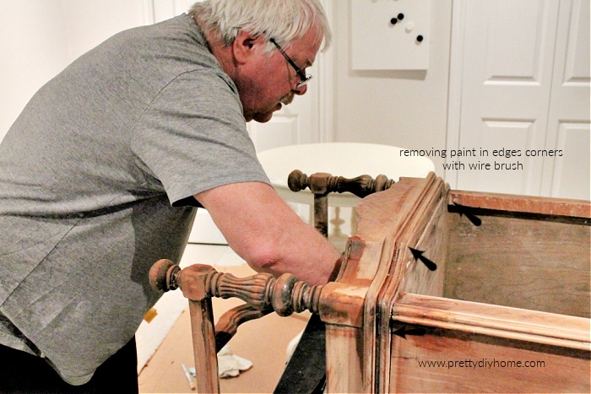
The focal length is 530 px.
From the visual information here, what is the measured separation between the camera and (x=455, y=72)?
2826mm

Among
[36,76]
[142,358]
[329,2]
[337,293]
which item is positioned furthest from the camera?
[329,2]

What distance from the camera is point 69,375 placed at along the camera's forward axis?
40.9 inches

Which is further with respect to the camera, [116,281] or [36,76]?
[36,76]

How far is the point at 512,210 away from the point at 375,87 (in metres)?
1.90

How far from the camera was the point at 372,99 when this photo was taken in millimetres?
2963

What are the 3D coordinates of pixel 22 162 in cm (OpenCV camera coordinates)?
(-48, -6, 93)

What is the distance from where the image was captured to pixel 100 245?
951mm

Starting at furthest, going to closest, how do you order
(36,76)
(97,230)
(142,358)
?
(36,76), (142,358), (97,230)

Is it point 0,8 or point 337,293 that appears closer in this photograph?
point 337,293

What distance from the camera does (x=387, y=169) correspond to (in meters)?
1.75

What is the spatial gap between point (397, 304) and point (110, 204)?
0.52 m

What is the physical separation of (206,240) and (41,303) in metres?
2.03

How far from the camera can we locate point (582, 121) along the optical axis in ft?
8.98

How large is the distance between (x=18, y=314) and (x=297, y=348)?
518 mm

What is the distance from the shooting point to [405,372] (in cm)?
72

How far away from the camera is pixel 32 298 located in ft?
3.14

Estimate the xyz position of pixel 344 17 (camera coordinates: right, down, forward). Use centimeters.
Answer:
(27, -97, 287)

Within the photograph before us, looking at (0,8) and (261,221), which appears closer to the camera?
(261,221)

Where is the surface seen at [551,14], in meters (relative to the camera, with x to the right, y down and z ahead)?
(1.27, -0.91, 2.64)

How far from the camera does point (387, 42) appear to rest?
280 cm

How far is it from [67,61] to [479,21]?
6.81 feet

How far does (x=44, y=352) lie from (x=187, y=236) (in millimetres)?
348
